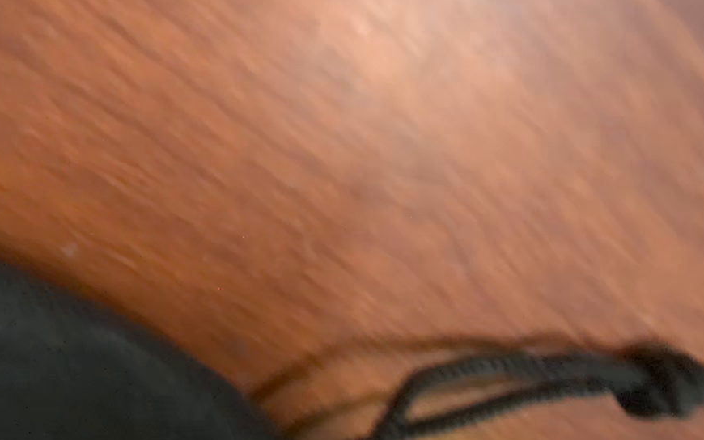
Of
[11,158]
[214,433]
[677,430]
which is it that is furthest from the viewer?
[677,430]

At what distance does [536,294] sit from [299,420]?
0.145ft

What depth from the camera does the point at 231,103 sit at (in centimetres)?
6.9

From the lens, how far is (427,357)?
100 mm

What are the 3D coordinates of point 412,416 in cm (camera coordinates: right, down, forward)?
(0.9, 3.4, 10.6)

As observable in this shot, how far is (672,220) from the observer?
0.322 ft

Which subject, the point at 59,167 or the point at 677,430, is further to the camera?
the point at 677,430

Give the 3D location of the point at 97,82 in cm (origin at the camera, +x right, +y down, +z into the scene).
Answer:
(-3.1, -1.6, 6.2)

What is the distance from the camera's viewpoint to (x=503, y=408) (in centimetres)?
10.7

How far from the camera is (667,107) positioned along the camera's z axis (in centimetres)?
8.8

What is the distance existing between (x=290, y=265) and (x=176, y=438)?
3.3 centimetres

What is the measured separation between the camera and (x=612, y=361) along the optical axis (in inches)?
4.33

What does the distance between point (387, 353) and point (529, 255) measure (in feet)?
0.086

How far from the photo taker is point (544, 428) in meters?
0.116

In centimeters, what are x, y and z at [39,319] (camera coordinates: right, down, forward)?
(-4.5, 1.4, 7.0)

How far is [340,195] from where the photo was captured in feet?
0.261

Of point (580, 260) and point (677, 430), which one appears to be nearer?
point (580, 260)

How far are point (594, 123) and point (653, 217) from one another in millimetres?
20

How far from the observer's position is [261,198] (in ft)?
0.251

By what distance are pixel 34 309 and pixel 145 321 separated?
0.058ft

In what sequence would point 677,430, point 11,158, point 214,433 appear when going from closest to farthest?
point 11,158, point 214,433, point 677,430

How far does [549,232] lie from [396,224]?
24 mm

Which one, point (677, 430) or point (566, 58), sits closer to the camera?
point (566, 58)
